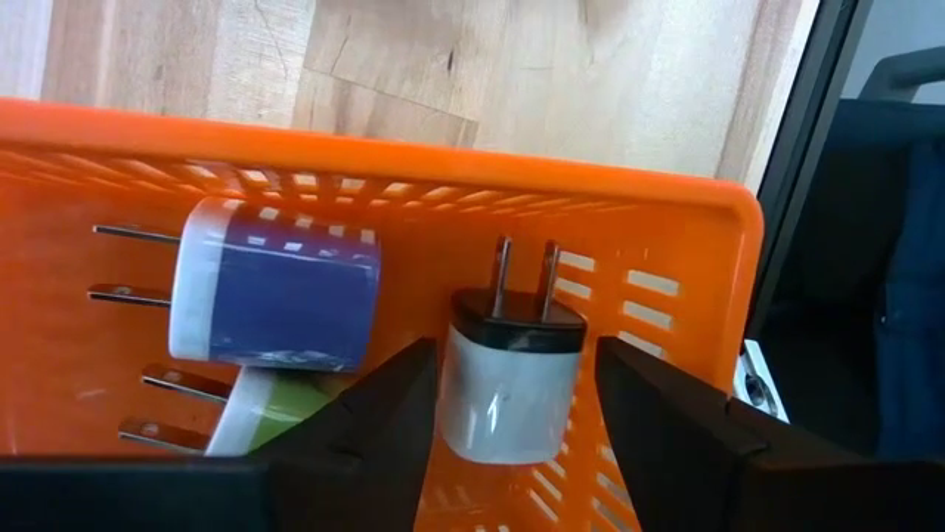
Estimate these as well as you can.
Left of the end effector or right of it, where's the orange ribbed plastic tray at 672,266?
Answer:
Should be right.
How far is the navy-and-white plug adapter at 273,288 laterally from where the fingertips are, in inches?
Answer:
Maybe 1.7 in to the left.
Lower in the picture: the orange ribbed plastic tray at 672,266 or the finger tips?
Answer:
The finger tips are lower in the picture.
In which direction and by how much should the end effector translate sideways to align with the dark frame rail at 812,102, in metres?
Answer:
Estimate: 0.098 m to the right.
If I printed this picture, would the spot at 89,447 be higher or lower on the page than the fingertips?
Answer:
The spot at 89,447 is lower in the picture.
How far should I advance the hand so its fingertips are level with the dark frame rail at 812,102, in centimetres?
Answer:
I'd say 6.6 cm.
